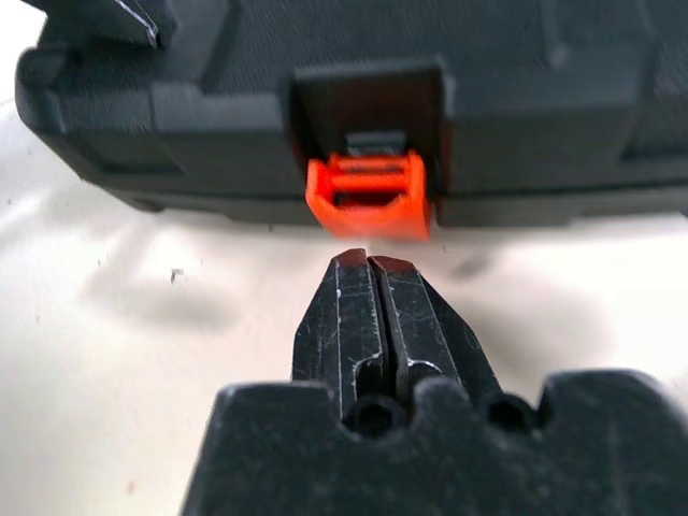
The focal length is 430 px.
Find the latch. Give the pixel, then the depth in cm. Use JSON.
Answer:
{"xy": [370, 196], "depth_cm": 10.4}

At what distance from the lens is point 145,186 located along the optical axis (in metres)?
0.141

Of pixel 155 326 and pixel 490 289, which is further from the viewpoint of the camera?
pixel 155 326

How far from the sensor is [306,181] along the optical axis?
0.115 m

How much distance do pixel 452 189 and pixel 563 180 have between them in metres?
0.027

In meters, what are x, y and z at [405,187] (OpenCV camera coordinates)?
(0.015, -0.015, 0.098)

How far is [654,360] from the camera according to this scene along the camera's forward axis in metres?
0.107

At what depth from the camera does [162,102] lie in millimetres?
112

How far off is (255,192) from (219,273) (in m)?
0.039

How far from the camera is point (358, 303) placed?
0.077 metres

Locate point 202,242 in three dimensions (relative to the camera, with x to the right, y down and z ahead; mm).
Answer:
(-53, -4, 162)

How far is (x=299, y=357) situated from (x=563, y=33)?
0.086 m

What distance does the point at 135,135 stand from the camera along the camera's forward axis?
4.61 inches

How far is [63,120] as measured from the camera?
123 mm

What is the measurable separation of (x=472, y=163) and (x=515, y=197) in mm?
18

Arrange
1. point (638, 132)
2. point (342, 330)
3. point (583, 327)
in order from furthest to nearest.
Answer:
point (583, 327), point (638, 132), point (342, 330)

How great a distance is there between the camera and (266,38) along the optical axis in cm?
11.2

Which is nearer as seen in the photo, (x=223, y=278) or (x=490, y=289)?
(x=490, y=289)
